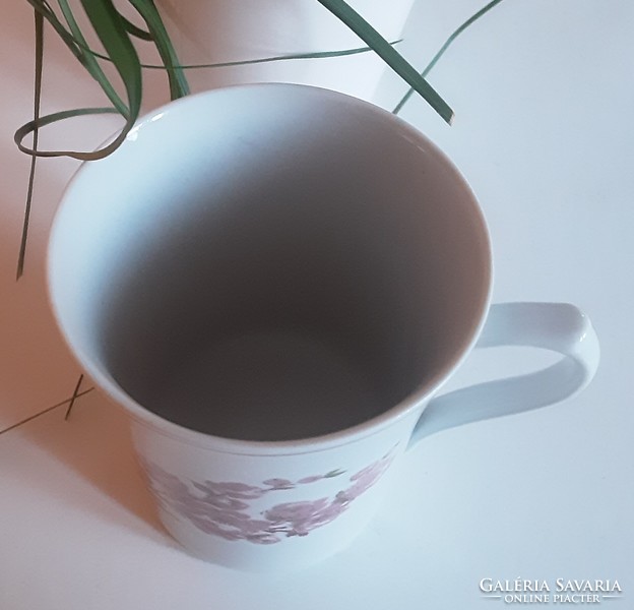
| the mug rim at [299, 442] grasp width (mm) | 75 |
